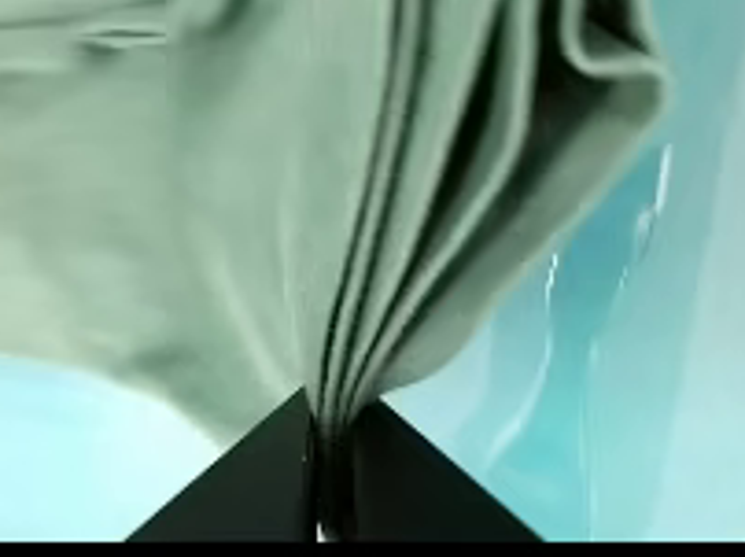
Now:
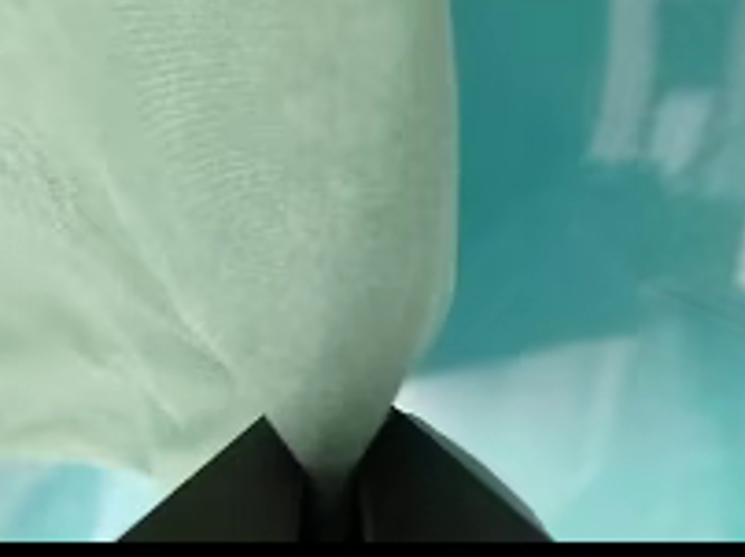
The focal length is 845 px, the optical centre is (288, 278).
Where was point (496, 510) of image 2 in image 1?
on the gripper
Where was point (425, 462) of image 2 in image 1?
on the gripper
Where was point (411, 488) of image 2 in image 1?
on the gripper
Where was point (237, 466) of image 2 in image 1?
on the gripper
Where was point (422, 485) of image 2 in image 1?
on the gripper
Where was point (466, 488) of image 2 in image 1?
on the gripper
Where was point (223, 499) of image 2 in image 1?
on the gripper
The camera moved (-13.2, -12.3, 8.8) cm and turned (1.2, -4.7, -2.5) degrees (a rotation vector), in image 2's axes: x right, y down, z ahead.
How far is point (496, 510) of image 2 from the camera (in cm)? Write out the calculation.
Same point in image 1: it moves with the camera, so can't triangulate
Depth by eye ≈ 11.2 cm
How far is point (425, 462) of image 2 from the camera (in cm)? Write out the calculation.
Same point in image 1: it moves with the camera, so can't triangulate
Depth by eye ≈ 12.9 cm
